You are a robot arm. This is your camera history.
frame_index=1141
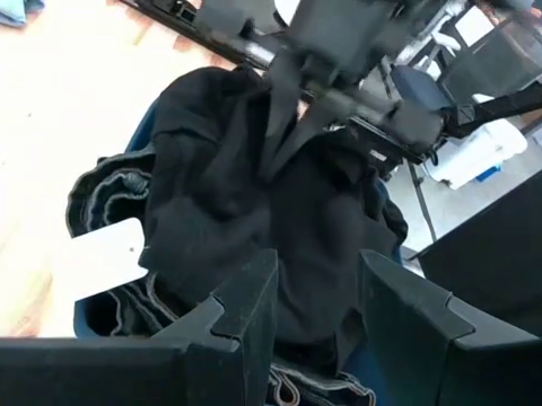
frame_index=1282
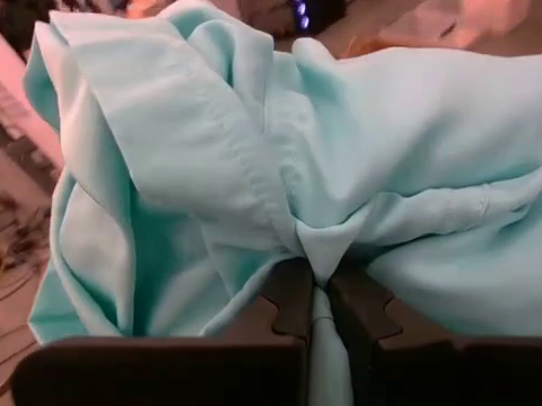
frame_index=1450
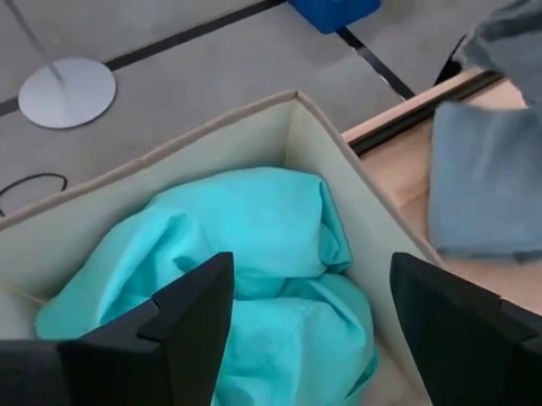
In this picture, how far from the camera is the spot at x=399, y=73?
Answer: 171.8cm.
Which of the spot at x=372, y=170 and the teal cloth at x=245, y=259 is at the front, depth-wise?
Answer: The teal cloth at x=245, y=259.
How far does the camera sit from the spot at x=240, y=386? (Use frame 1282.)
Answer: 3.5cm.
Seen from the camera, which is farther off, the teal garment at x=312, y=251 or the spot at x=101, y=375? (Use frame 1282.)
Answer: The teal garment at x=312, y=251.
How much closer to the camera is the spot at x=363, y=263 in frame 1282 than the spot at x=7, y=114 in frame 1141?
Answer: 30.1cm.
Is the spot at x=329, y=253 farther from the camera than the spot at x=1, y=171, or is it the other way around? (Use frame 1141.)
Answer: The spot at x=1, y=171.
